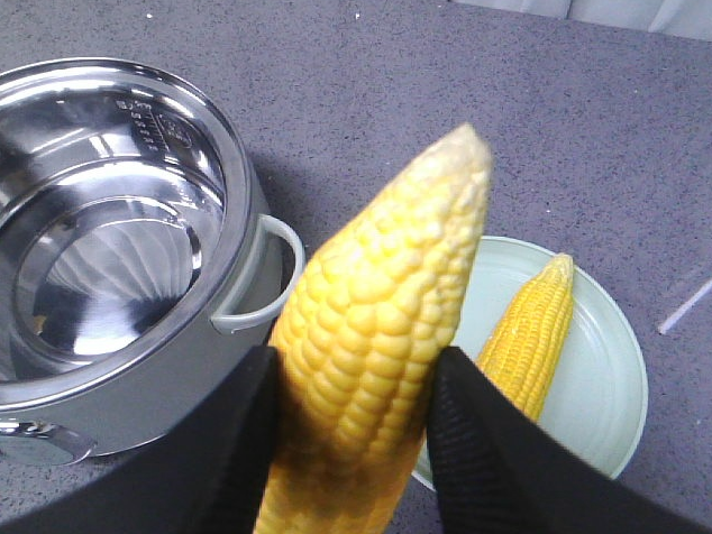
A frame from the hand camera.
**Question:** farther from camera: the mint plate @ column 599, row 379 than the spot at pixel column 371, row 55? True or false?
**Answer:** false

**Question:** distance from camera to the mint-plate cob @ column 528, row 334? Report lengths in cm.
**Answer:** 37 cm

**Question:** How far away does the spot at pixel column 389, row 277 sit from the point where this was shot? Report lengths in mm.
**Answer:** 103 mm

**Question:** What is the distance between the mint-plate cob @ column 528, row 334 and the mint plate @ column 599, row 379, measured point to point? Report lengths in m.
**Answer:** 0.06 m

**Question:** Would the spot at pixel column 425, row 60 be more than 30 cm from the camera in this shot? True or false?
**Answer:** true

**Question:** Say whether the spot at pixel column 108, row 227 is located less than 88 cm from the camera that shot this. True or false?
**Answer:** true

